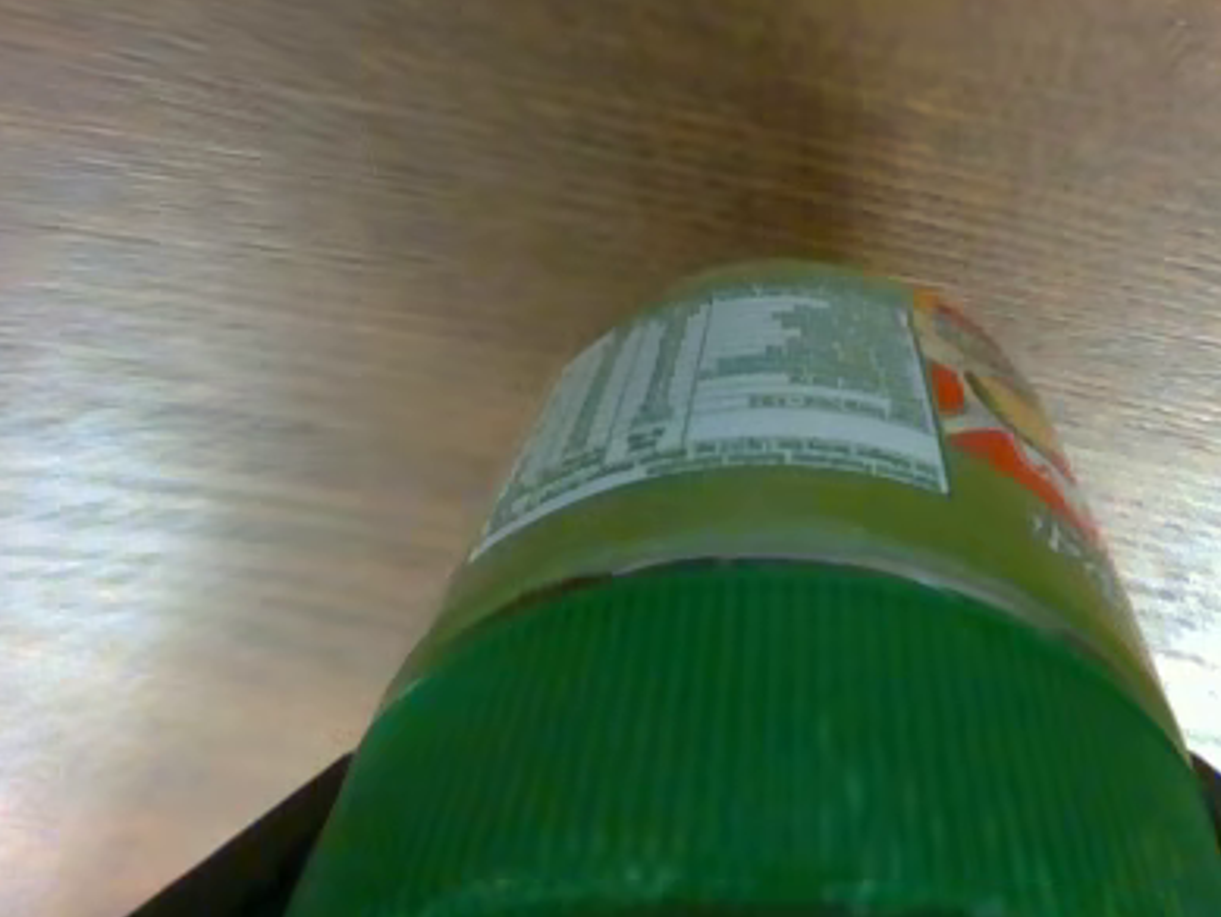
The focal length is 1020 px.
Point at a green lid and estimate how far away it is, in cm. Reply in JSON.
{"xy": [751, 739], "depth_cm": 5.7}
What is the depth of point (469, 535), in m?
0.179
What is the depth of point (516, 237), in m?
0.155
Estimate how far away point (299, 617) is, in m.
0.190
